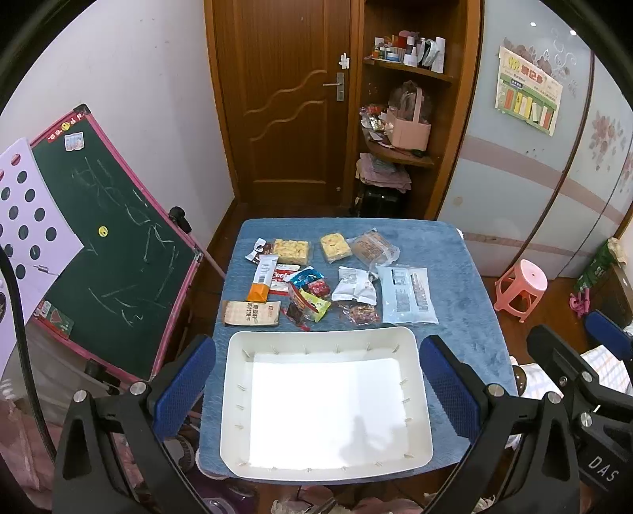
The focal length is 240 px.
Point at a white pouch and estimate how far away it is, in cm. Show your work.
Position in the image: (354, 287)
Opposite edges: (337, 283), (374, 288)
Size in pixels = sqrt((374 - 337)**2 + (288 - 283)**2) = 37 px
Physical size ~ 7.8 cm
Depth = focal length * physical size / size in pixels = 240 * 7.8 / 37 = 50.6 cm
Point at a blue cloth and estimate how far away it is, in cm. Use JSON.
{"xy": [458, 300], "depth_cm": 51.8}
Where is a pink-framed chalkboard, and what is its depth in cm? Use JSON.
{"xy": [110, 245], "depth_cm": 47.7}
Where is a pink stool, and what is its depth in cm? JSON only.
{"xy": [522, 290], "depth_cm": 103.4}
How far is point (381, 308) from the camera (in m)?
0.515
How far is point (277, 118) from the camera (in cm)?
134.1
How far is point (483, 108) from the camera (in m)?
0.618
